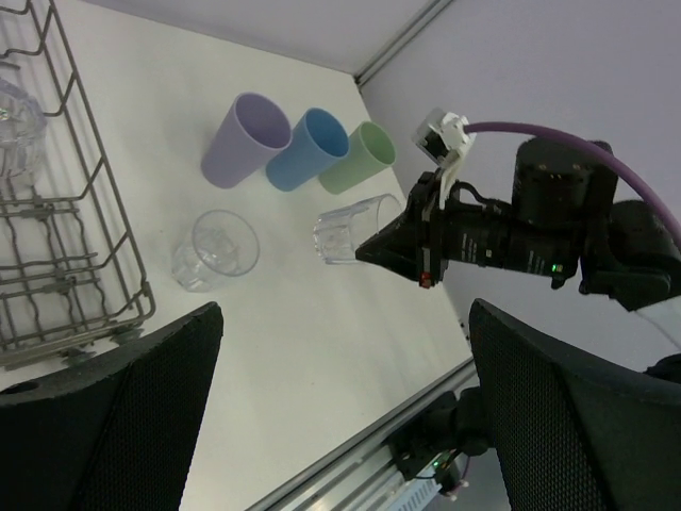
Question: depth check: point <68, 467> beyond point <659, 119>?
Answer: Nope

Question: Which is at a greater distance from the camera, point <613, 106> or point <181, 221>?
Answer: Point <613, 106>

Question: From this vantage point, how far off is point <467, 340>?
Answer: 89.2 centimetres

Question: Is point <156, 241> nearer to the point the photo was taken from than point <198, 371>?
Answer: Nope

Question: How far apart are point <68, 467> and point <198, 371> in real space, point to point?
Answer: 5.6 centimetres

